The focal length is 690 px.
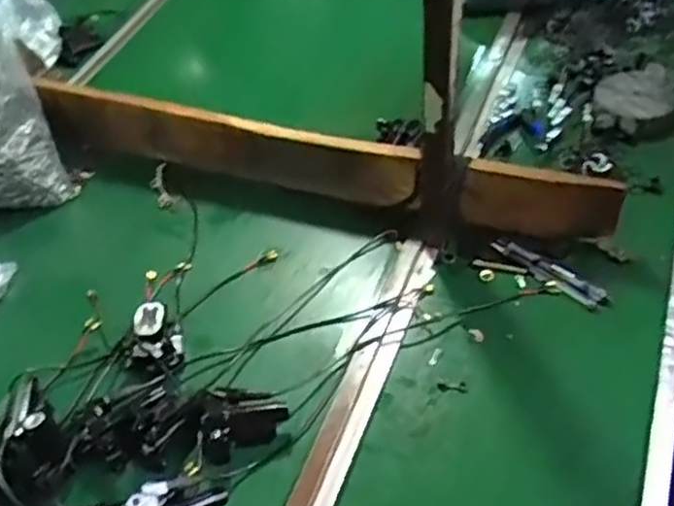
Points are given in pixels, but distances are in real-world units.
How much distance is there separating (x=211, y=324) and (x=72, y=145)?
0.425 metres

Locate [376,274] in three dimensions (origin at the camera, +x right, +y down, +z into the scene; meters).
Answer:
(0.045, 0.024, 0.788)

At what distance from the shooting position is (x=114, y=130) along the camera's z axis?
96.7 centimetres

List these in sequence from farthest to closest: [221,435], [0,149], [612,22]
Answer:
[612,22] → [0,149] → [221,435]

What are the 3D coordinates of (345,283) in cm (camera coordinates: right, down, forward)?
(0.9, 3.5, 78.9)

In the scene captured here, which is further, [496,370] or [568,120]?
[568,120]

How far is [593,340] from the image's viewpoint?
72.6 centimetres

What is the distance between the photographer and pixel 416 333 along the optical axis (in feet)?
2.395

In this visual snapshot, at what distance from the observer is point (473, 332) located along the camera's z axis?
72.6 centimetres

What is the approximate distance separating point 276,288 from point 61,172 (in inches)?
14.32

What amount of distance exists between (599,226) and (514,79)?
1.201ft

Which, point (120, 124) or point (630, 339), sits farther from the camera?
point (120, 124)

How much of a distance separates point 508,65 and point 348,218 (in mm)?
390

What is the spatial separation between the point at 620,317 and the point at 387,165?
0.992ft

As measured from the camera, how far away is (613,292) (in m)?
0.735

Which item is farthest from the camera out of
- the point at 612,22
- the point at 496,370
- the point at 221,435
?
the point at 612,22

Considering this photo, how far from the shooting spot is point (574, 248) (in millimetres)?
760

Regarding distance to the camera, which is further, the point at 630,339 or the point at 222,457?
the point at 630,339

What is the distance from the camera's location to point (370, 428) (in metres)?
0.664

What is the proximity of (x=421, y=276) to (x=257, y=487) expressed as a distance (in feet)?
0.977

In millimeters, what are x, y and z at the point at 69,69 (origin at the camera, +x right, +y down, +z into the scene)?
(-464, -318, 1184)

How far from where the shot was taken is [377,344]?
28.84 inches

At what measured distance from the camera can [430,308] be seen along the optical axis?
749 mm
